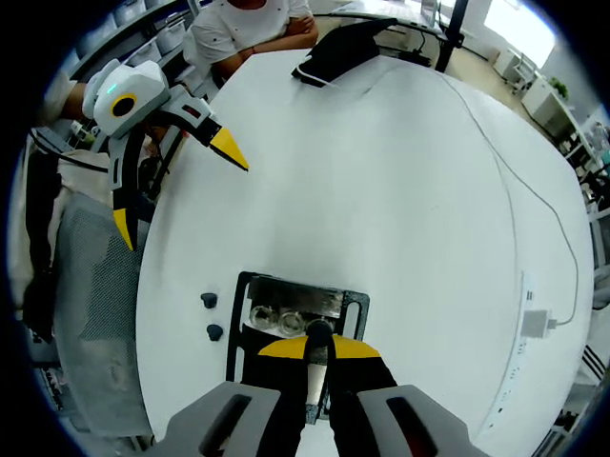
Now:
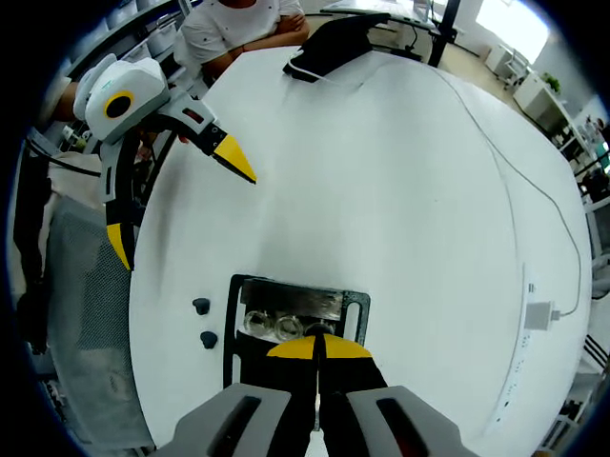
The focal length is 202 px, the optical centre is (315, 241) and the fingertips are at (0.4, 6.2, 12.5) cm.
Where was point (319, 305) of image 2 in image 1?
[320, 302]
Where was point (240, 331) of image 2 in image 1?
[246, 325]
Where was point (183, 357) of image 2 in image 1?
[188, 348]
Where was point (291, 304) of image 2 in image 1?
[294, 301]
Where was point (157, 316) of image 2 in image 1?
[165, 309]
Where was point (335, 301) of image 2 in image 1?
[335, 300]
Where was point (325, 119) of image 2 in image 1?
[332, 124]
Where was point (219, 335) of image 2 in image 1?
[225, 328]
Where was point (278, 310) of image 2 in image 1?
[282, 306]
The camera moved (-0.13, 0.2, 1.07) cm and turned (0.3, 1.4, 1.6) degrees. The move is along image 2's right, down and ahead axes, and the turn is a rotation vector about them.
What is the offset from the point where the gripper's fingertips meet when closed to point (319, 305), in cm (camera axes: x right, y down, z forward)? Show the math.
Match in image 1: (320, 302)
Lens distortion: small
With the camera's turn undone = (320, 302) rotated by (-0.3, -1.4, -1.6) degrees = (317, 303)
Parallax in x = 317 - 319 = -2 px, too small to triangulate
Depth by eye ≈ 14.3 cm
Right of the camera = (x - centre x) * depth / focal length = (319 - 315) * 14.3 / 202 = 0.3 cm
Down from the camera = (y - centre y) * depth / focal length = (305 - 241) * 14.3 / 202 = 4.5 cm
Offset = (right, down, depth) - fingertips = (0.3, 4.5, 14.3) - (0.4, 6.2, 12.5) = (-0.1, -1.7, 1.8) cm
If I closed now, would that point be between the fingertips? no
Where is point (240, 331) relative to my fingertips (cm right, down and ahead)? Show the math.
Match in image 1: (246, 325)
Lens distortion: too large to triangulate
Depth by eye ≈ 13.8 cm
Right of the camera ≈ -5.8 cm
Down from the camera ≈ 7.0 cm
Offset = (right, down, depth) - fingertips = (-5.8, 7.0, 13.8) - (0.4, 6.2, 12.5) = (-6.2, 0.8, 1.3) cm
If I closed now, would that point be between the fingertips? no
